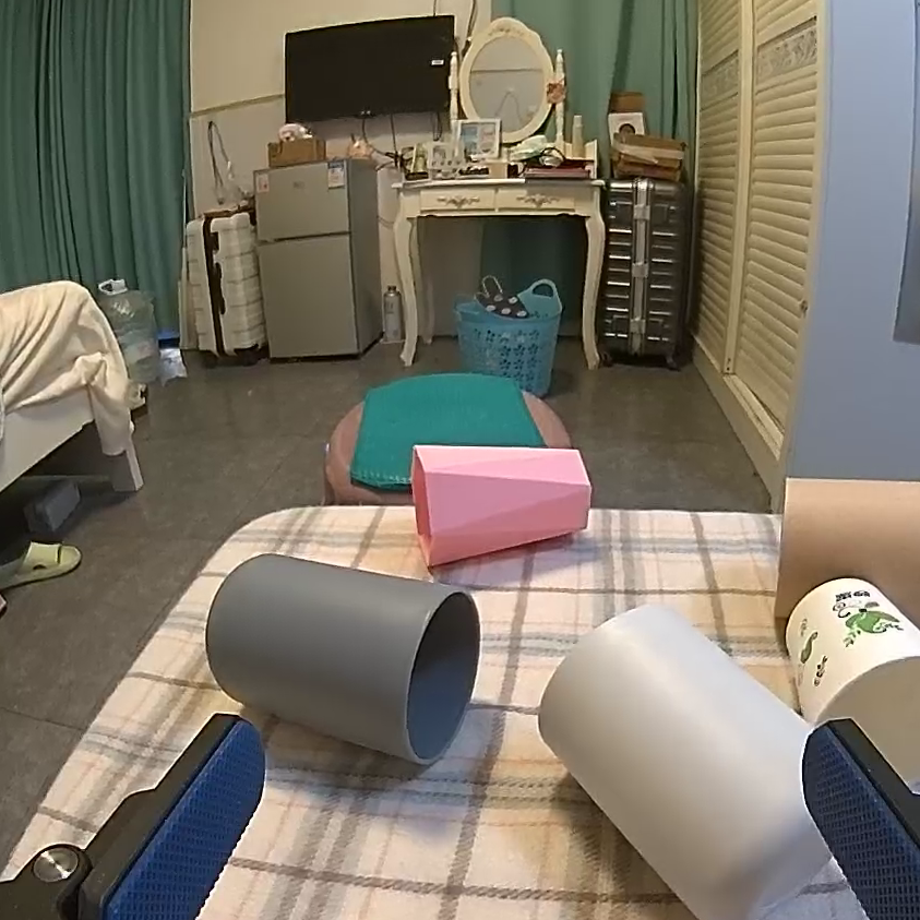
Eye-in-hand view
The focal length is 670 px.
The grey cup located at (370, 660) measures 6.6 cm across.
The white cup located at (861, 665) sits 21.4 cm from the camera.
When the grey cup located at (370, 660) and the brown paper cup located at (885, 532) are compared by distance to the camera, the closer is the grey cup.
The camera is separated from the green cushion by 73.0 cm.
